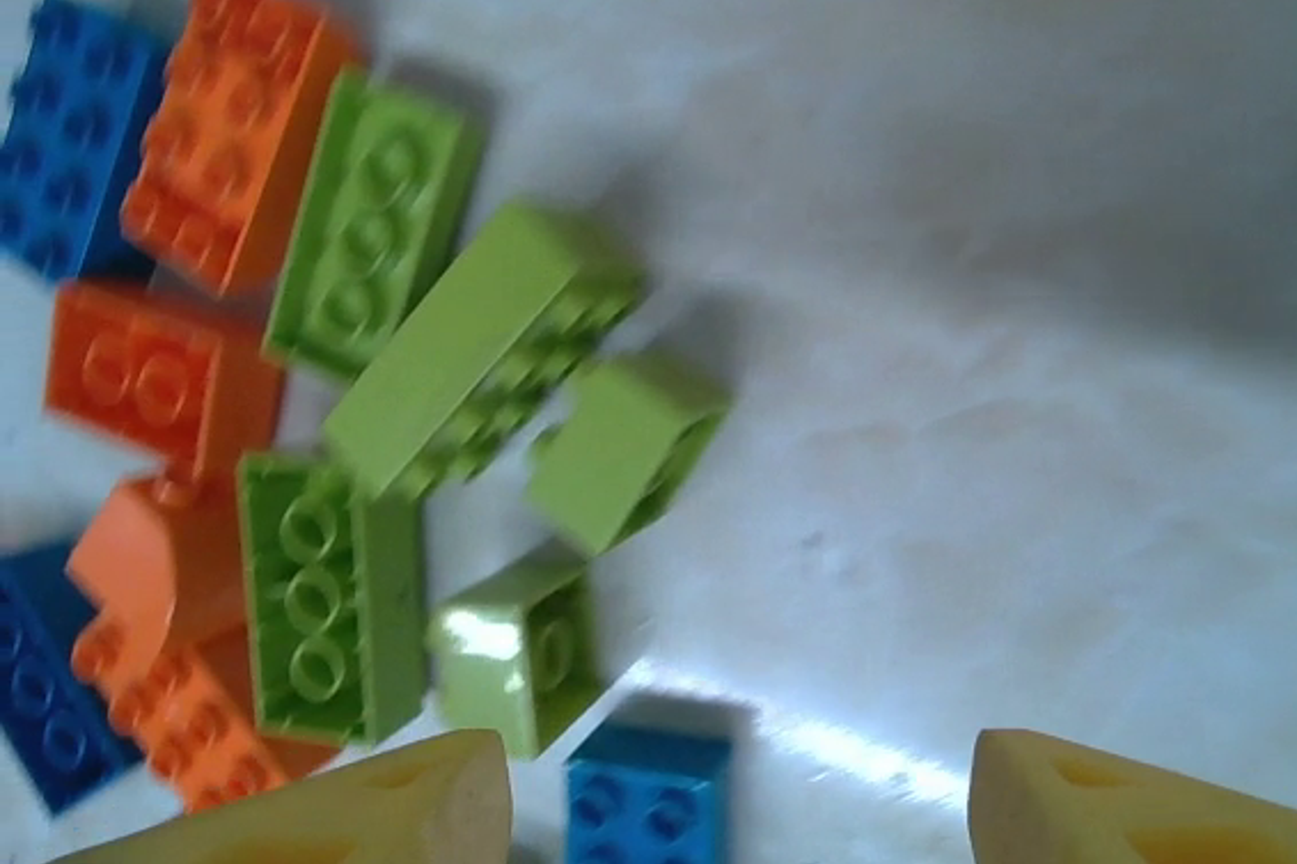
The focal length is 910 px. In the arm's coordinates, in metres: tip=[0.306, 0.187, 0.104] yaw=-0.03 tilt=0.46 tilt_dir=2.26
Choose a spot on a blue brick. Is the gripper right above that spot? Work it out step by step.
Blue brick: pixel (649, 837)
Spot straight below the gripper: (877, 559)
Error right in the image ≈ -0.042 m
Error up in the image ≈ -0.056 m
Image right, in the arm's axes = (cos(yaw), sin(yaw)) = (cos(-0.03), sin(-0.03)) = (1.000, -0.030)
Image up, in the arm's axes = (-sin(yaw), cos(yaw)) = (0.030, 1.000)
Move = error right × image right + error up × image up = -0.042 × (1.000, -0.030) + (-0.056) × (0.030, 1.000) = (-0.044, -0.055) m
Target = tip + move = (0.306, 0.187) + (-0.044, -0.055) = (0.262, 0.132) m
Length of the move = √((-0.044)² + (-0.055)²) = 0.070 m
Lined up (within 0.02 m)? 0.070 ≥ 0.02, so no
